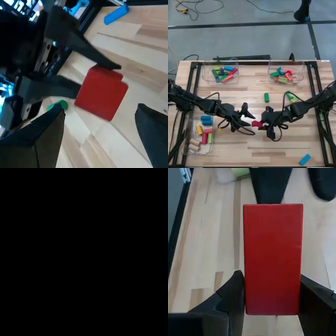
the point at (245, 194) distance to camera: 13.7 inches.
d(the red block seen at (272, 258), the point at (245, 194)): 11.6 inches.
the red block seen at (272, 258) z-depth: 3.3 inches.
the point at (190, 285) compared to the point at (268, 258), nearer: The point at (268, 258).
